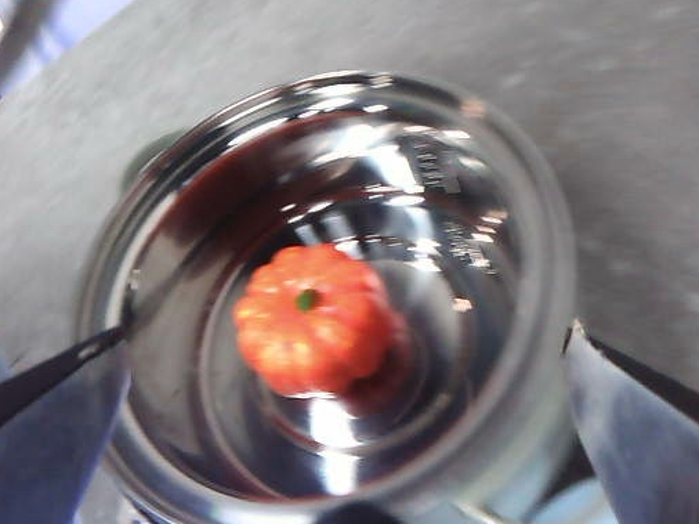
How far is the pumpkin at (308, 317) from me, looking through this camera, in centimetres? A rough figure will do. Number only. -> 30
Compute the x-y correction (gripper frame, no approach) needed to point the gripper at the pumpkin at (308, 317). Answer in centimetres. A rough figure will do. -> 2 left; 8 down
